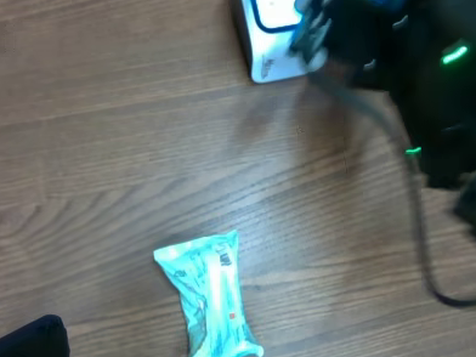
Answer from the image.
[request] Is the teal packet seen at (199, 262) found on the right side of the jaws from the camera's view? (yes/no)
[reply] No.
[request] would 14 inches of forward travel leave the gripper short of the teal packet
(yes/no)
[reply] No.
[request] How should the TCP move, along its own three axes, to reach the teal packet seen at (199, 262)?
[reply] Left by 2.6 inches; down by 5.9 inches; forward by 9.5 inches.
